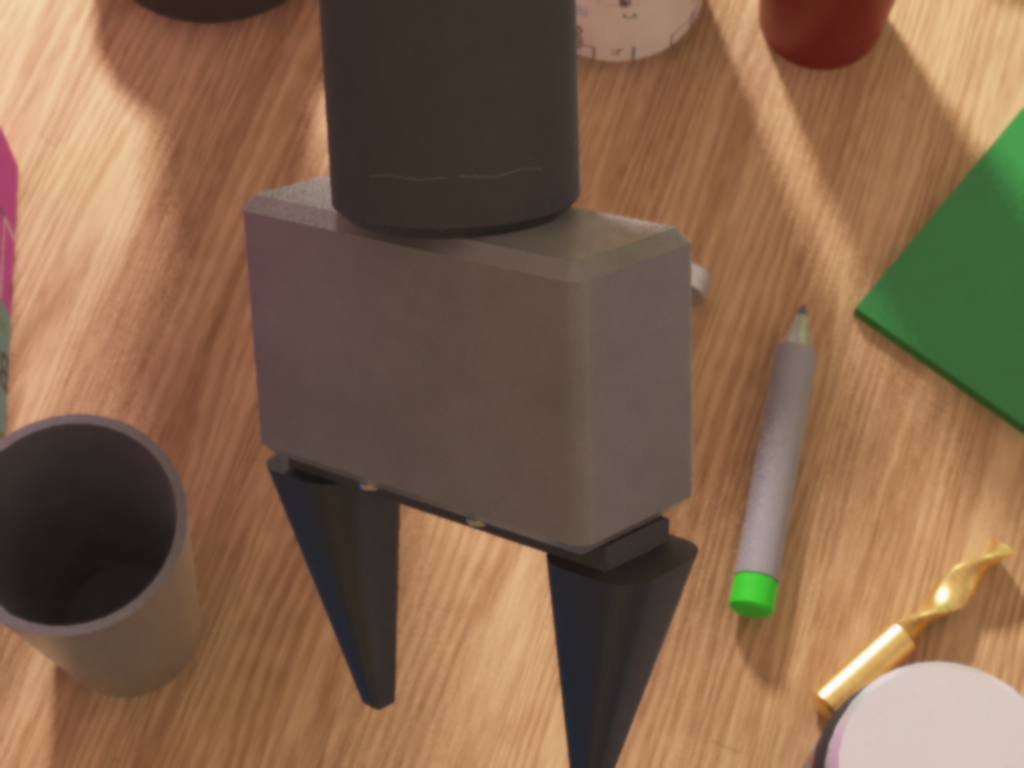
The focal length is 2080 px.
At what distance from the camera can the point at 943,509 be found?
2.329 feet

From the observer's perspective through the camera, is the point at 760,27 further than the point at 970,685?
Yes

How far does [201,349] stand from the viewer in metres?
0.734

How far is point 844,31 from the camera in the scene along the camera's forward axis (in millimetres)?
751

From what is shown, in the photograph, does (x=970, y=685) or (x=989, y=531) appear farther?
(x=989, y=531)

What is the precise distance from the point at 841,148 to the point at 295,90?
0.204 meters

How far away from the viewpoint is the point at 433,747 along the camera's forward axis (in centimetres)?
67.7

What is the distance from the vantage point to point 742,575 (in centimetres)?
68.7

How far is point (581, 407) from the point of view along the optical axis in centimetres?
42.0

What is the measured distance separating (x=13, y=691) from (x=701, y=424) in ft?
0.816

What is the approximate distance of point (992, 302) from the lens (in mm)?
735

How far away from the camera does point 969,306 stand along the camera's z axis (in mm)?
734

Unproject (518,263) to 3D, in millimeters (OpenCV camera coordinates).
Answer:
(1, -24, 420)

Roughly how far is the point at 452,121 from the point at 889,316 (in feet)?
1.130

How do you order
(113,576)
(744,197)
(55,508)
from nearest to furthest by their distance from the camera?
(55,508), (113,576), (744,197)

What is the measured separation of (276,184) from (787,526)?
224 mm

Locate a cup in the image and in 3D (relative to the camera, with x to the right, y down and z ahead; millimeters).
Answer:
(97, 553), at (-136, 56, 685)

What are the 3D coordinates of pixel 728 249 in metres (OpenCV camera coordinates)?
(0.078, -0.048, 0.750)
